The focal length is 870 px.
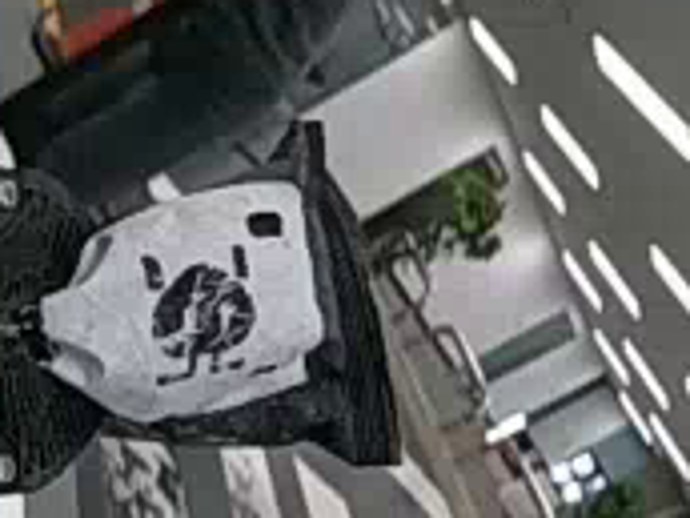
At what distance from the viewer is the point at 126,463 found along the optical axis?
2426 mm

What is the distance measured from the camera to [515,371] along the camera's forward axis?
7.47m

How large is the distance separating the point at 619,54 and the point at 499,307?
112.30 inches

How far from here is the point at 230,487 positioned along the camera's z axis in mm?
3026

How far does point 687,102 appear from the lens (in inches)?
187.19

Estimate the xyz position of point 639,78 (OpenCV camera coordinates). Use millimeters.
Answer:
(1773, -1080, 5243)

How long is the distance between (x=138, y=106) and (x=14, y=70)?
5.791 feet

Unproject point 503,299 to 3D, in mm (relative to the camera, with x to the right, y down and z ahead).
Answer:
(1403, 362, 7650)

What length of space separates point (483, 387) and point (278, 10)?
611.9cm

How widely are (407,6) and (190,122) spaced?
6.51 metres

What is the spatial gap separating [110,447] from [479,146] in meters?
5.94

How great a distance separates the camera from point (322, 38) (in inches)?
71.29

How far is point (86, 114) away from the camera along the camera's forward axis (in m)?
1.80

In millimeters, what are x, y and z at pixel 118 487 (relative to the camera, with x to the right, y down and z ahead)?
(-601, 610, 2302)

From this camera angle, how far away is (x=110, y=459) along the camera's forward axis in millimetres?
2356

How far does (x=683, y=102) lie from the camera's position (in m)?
4.83

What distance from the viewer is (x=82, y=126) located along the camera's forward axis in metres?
1.80
